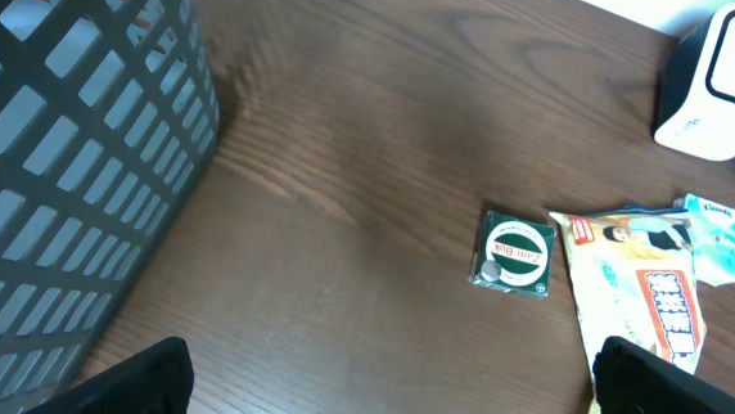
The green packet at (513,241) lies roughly 0.29 m from the fingertips.
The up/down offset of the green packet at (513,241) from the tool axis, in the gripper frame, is 0.11 m down.
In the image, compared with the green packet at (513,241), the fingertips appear lower.
